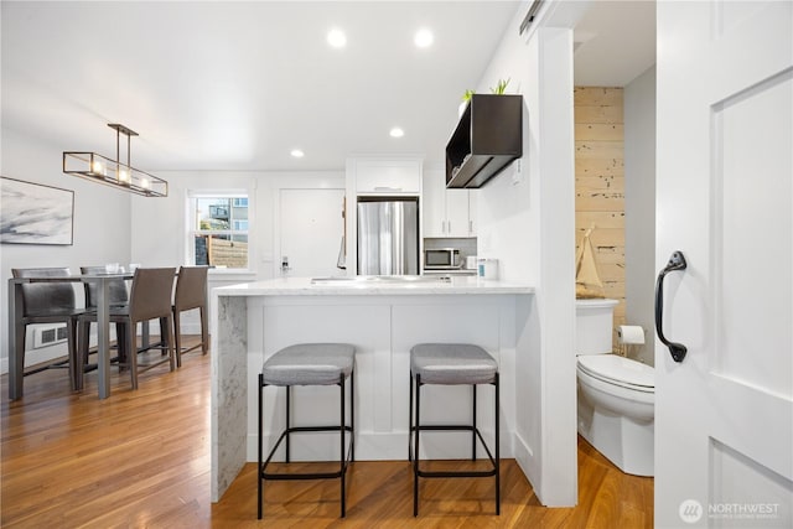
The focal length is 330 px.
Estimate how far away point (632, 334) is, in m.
2.141
